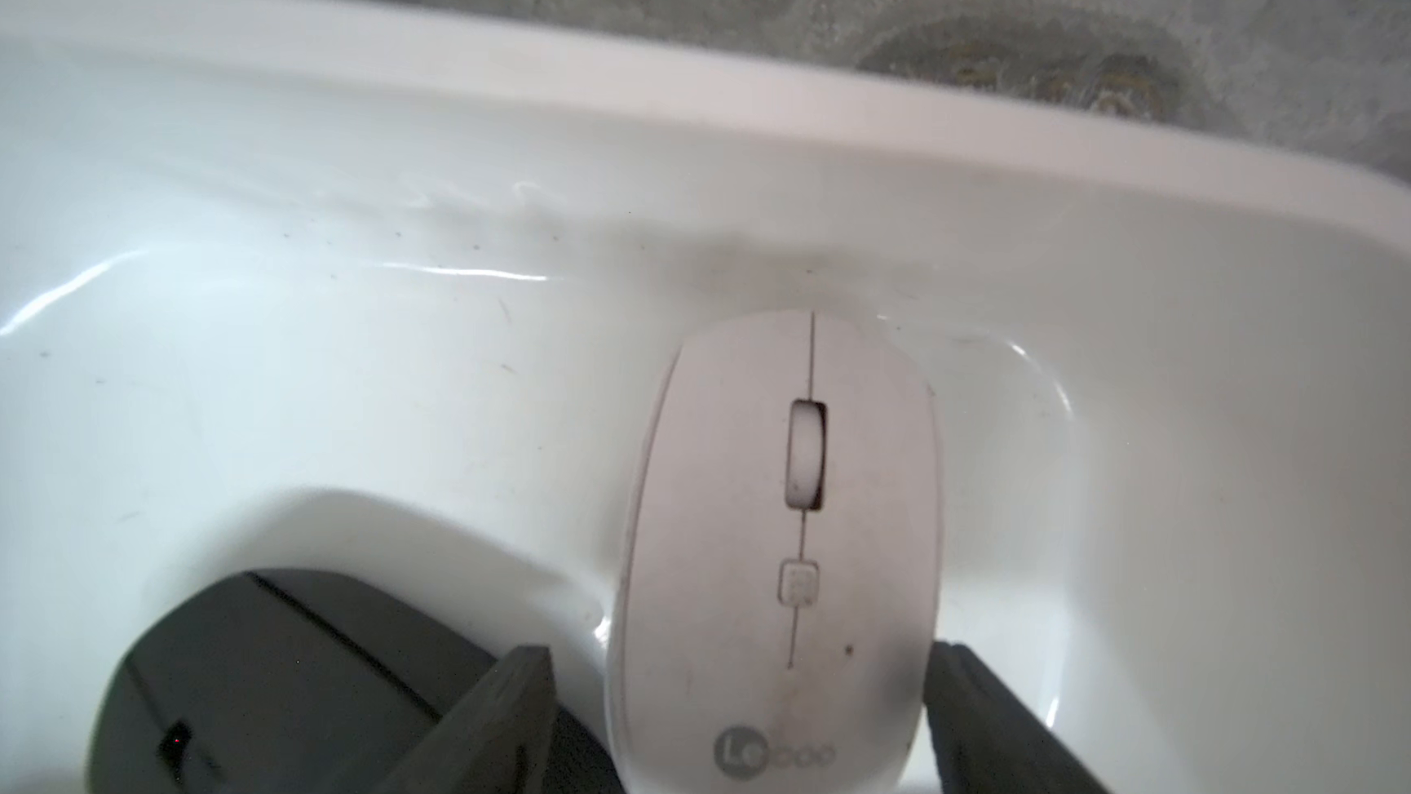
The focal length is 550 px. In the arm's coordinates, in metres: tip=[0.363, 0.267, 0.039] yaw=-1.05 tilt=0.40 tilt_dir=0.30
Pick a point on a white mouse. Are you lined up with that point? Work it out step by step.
White mouse: pixel (778, 594)
Spot straight below the gripper: (747, 673)
Gap right in the picture ≈ 0.004 m
Gap up in the picture ≈ 0.019 m
Picture right, in the arm's axes = (cos(yaw), sin(yaw)) = (cos(-1.05), sin(-1.05)) = (0.498, -0.867)
Picture up, in the arm's axes = (-sin(yaw), cos(yaw)) = (0.867, 0.498)
Move = gap right * picture right + gap up * picture up = 0.004 * (0.498, -0.867) + 0.019 * (0.867, 0.498) = (0.018, 0.006) m
Goal = tip + move = (0.363, 0.267) + (0.018, 0.006) = (0.381, 0.273) m
Length of the move = sqrt(0.018^2 + 0.006^2) = 0.019 m
Lined up (within 0.02 m)? 0.019 < 0.02, so yes
